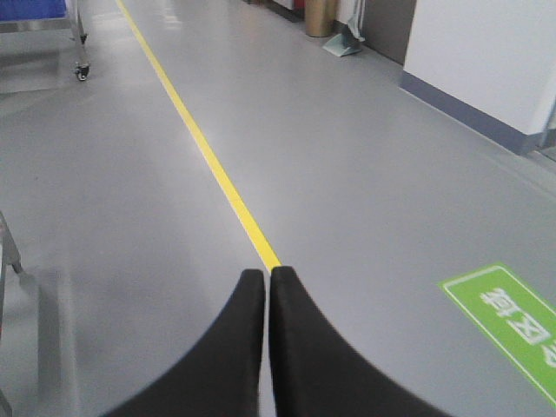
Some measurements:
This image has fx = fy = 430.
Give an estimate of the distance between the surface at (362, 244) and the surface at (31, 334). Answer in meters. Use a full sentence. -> The distance from the surface at (362, 244) to the surface at (31, 334) is 1.1 metres.
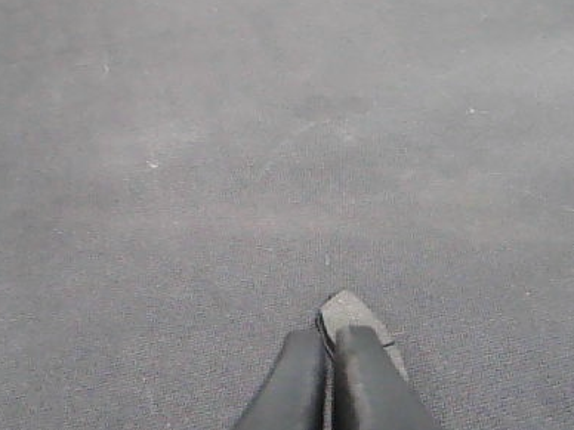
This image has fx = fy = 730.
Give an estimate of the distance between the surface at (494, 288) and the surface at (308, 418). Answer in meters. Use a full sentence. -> The distance from the surface at (494, 288) to the surface at (308, 418) is 0.4 metres.
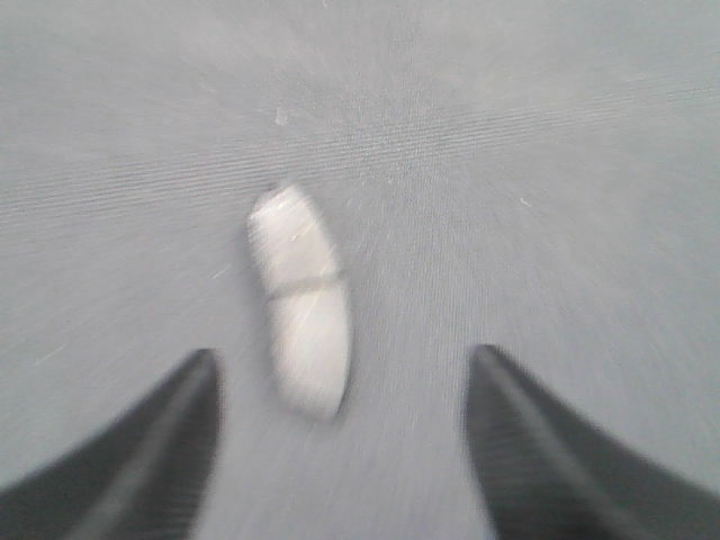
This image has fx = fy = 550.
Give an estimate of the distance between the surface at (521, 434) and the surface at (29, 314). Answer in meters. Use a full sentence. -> The distance from the surface at (521, 434) to the surface at (29, 314) is 0.2 metres.
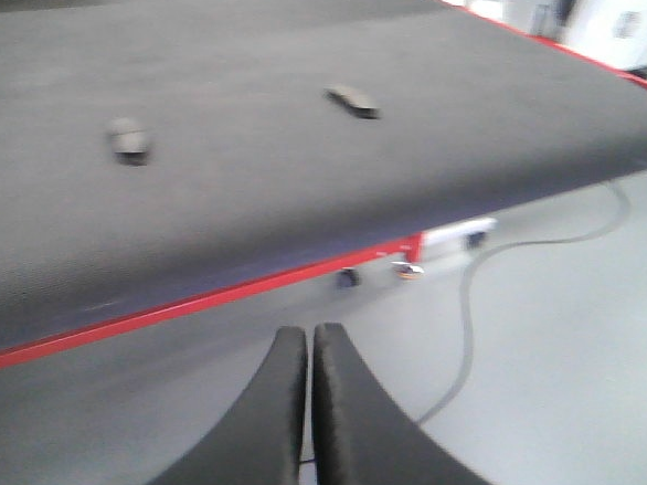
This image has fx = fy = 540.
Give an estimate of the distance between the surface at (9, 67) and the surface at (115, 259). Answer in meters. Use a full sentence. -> The distance from the surface at (9, 67) to the surface at (115, 259) is 0.5 metres.
